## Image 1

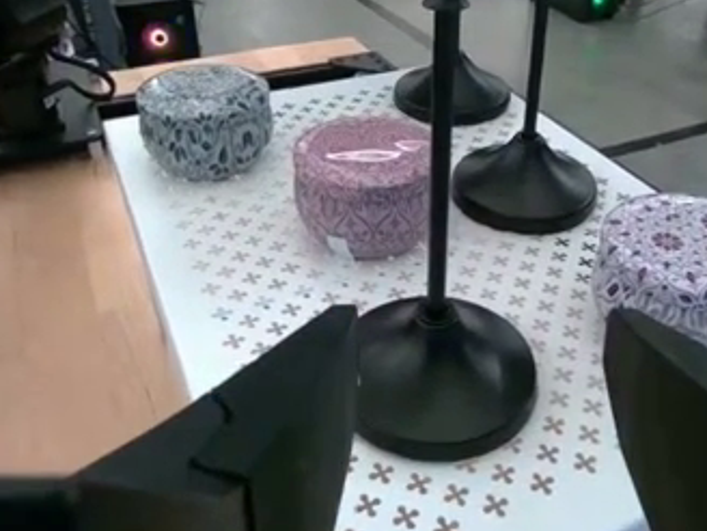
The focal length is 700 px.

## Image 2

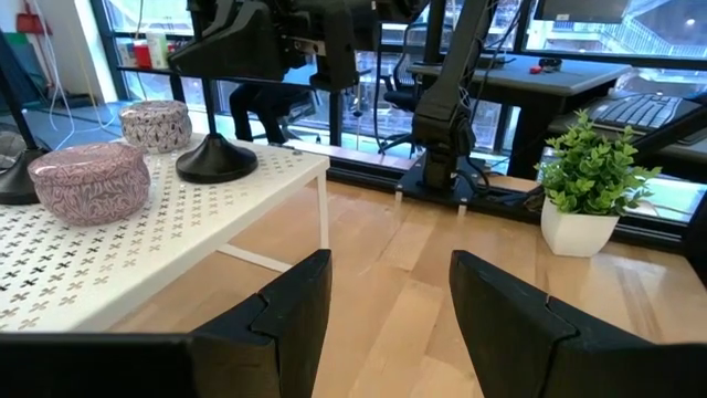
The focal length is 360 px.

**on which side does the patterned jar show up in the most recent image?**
left

